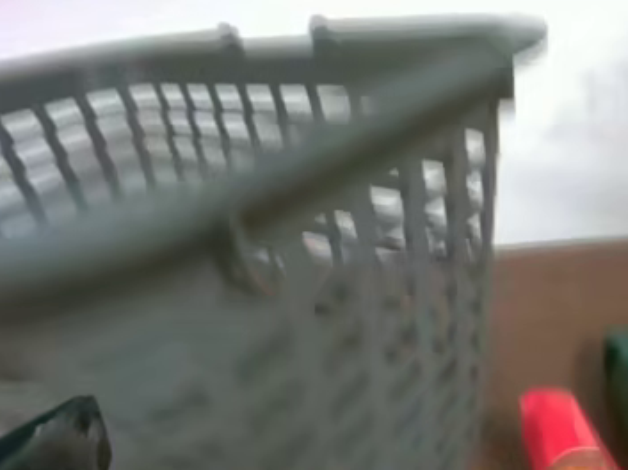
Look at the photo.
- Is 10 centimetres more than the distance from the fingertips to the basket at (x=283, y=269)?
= Yes
